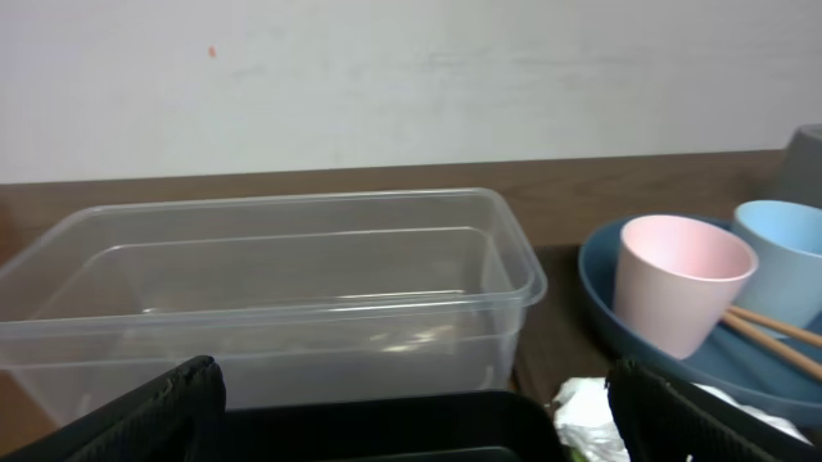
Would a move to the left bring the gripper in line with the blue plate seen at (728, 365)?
no
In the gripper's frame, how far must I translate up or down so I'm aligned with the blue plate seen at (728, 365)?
down 140 millimeters
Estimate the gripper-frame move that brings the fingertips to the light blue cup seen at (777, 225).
right 275 millimeters, then down 61 millimeters, then forward 212 millimeters
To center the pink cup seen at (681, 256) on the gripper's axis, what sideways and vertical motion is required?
right 192 millimeters, then down 74 millimeters
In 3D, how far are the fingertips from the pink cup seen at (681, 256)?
280 millimeters
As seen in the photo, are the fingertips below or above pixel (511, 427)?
above
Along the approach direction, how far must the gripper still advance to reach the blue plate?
149 millimeters
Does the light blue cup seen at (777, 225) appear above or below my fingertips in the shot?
above
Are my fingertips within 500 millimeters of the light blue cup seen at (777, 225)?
yes
